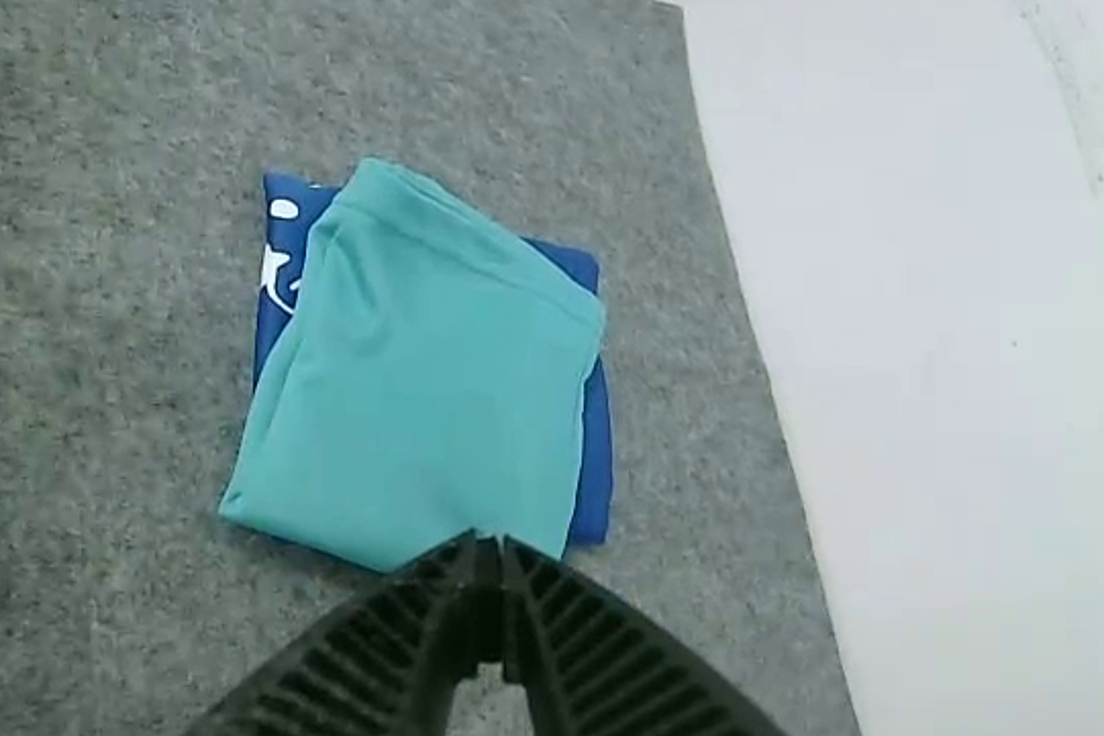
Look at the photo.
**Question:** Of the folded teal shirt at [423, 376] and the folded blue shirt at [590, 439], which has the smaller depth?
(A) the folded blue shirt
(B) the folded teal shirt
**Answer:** (B) the folded teal shirt

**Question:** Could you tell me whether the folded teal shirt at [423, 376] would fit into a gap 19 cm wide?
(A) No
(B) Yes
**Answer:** (B) Yes

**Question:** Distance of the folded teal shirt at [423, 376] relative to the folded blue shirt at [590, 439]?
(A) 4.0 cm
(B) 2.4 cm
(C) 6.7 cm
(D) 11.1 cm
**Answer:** (D) 11.1 cm

